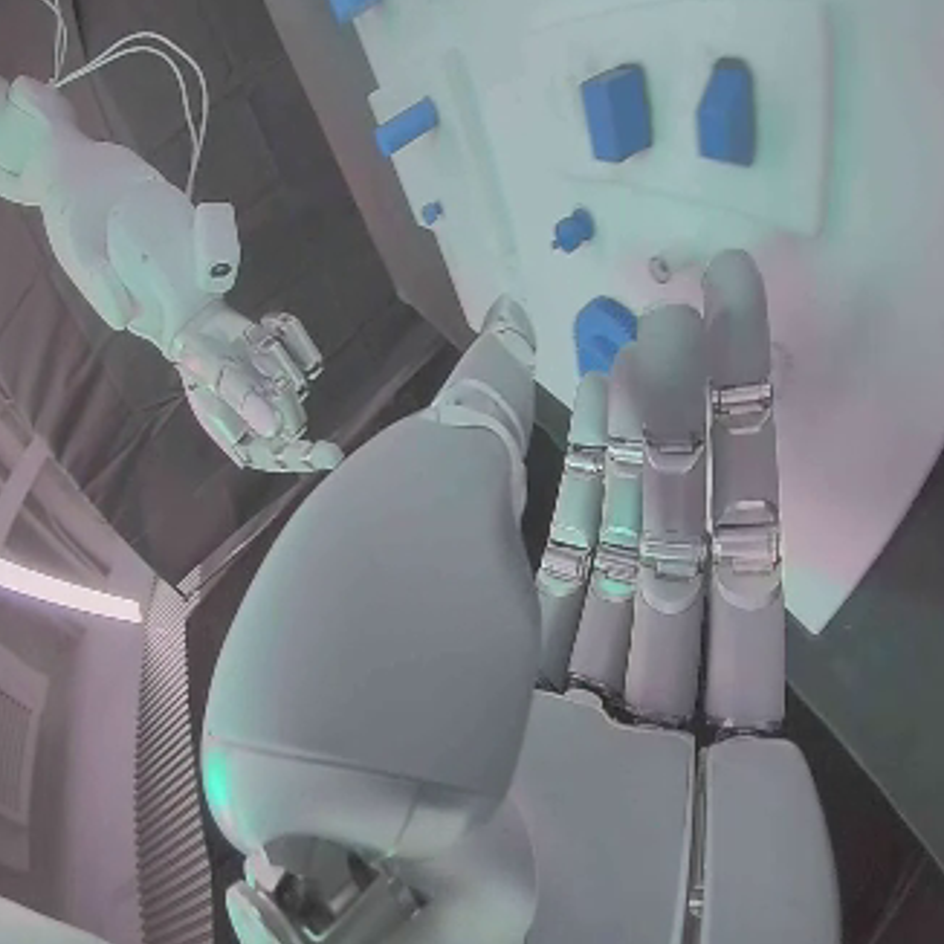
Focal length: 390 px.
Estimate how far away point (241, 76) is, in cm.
75.8
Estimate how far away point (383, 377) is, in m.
1.299
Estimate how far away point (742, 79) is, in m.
0.067
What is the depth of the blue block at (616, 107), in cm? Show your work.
True span: about 2.2 cm
Opposite edges: (610, 70), (624, 158)
Span in the image = sqrt((624 - 610)^2 + (158 - 70)^2) = 89 px
Distance from the camera = focal length * true span / span in the image = 390 * 2.2 / 89 = 9.6 cm
